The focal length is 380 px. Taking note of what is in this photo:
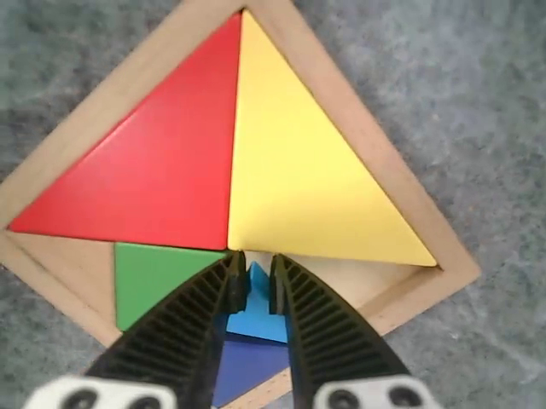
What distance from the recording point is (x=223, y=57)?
111mm

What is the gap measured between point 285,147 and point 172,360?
0.223ft

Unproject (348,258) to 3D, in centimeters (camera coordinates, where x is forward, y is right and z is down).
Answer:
(13.5, 2.4, 1.9)

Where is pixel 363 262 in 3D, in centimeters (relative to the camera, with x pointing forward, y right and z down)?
(14.1, 3.0, 2.1)

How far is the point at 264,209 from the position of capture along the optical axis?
0.13 metres

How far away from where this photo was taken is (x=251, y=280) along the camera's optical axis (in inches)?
5.14

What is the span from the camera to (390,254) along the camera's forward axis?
13.4 cm

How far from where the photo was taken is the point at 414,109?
4.69 inches

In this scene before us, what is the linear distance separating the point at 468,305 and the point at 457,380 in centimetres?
3.8

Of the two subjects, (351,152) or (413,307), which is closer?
(351,152)

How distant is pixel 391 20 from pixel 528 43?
0.04 m

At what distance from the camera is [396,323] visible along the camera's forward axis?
0.481 ft

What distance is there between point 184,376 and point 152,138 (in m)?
0.07

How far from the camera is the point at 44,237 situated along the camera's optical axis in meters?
0.13

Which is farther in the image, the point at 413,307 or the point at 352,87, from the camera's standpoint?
the point at 413,307

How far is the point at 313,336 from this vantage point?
0.304ft

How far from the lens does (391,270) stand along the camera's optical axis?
0.466 ft

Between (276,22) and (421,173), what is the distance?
0.07m

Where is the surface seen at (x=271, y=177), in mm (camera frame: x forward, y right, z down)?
(124, -3, -9)

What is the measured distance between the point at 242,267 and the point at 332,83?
6.3 cm

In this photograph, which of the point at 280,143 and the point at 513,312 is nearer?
the point at 280,143
